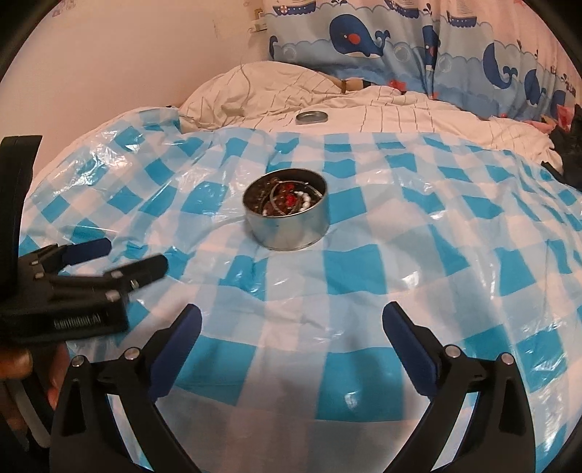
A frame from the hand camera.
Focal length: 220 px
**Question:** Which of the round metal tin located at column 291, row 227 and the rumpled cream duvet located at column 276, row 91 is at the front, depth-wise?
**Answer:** The round metal tin.

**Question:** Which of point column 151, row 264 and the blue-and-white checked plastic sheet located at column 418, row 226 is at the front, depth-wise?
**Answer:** Point column 151, row 264.

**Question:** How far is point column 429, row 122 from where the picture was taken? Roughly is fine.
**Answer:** 52 centimeters.

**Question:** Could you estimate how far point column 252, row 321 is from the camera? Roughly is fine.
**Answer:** 18 centimeters.

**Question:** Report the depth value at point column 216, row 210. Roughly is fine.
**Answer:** 29 centimeters.

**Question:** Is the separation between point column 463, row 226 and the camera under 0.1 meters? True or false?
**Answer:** False.

